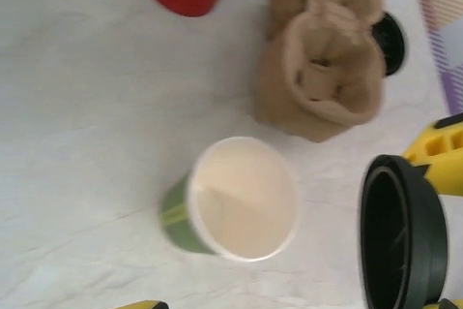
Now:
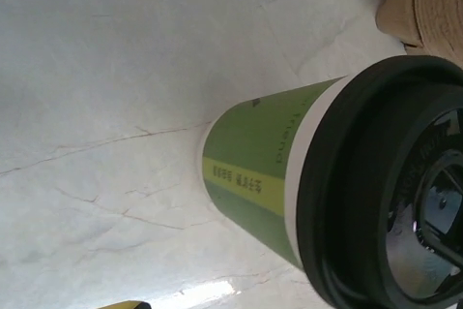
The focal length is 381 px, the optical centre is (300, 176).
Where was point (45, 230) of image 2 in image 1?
[75, 280]
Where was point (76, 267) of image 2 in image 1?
[95, 300]
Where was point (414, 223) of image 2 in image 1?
moved
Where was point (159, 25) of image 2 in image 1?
[119, 157]
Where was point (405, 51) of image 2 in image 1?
[282, 129]
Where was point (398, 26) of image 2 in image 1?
[264, 118]
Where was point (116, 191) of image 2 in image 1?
[111, 251]
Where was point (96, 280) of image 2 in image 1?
[108, 306]
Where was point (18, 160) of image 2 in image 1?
[56, 243]
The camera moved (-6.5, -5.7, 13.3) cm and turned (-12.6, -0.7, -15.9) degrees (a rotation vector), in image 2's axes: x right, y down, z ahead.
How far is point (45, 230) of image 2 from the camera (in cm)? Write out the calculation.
In image 1: (75, 280)
Lens distortion: small
Corrected for the turn = (75, 280) rotated by (12.6, 0.7, 15.9) degrees = (77, 132)
Shift in y = 132 - 230 = -98 px
Pixels from centre = 132 - 176 = -44 px
Depth = (focal length * move down - pixels from centre * move ahead) / shift = (381 * (-5.7) - (-44) * 13.3) / (-98) = (-2171.7 - (-585.2)) / (-98) = -1586.5 / (-98) = 16.2 cm
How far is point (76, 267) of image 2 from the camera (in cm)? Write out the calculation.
In image 1: (95, 300)
Lens distortion: small
Corrected for the turn = (95, 300) rotated by (12.6, 0.7, 15.9) degrees = (93, 156)
Shift in y = 156 - 267 = -111 px
Pixels from centre = 156 - 176 = -20 px
Depth = (focal length * move down - pixels from centre * move ahead) / shift = (381 * (-5.7) - (-20) * 13.3) / (-111) = (-2171.7 - (-266)) / (-111) = -1905.7 / (-111) = 17.2 cm
